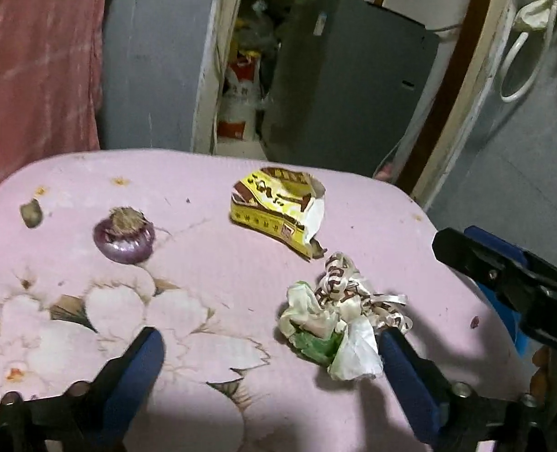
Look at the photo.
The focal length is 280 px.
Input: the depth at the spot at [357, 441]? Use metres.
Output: approx. 0.090 metres
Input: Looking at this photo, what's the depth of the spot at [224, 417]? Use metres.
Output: approx. 0.089 metres
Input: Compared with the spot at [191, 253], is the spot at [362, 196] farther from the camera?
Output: yes
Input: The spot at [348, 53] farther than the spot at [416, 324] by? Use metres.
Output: approx. 0.687 metres
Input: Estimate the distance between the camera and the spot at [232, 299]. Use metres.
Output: approx. 0.148 metres
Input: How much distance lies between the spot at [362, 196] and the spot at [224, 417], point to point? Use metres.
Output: approx. 0.232 metres
